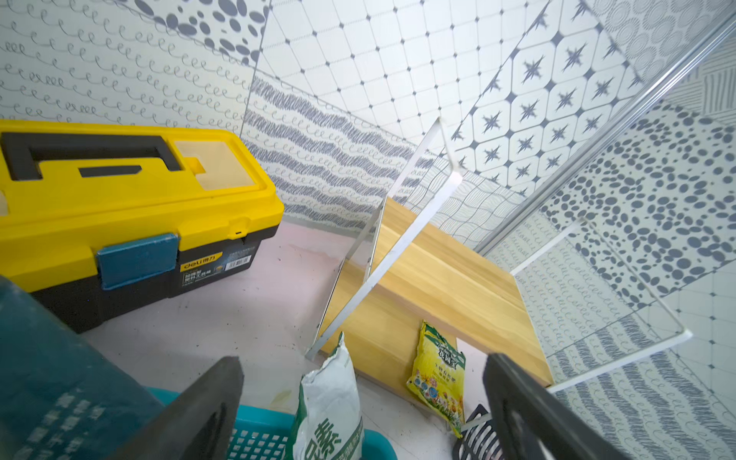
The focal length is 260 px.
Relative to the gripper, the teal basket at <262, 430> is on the left.
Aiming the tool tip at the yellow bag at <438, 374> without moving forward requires 131mm right and 336mm down.
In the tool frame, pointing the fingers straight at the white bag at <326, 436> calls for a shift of 32mm left and 166mm down.
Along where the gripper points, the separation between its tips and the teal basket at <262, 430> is 79mm.
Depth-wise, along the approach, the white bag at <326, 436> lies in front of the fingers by 59mm.
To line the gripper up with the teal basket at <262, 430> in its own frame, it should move 100mm left and 198mm down.
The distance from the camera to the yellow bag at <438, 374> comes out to 451mm.
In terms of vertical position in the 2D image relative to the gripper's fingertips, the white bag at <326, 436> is further down.
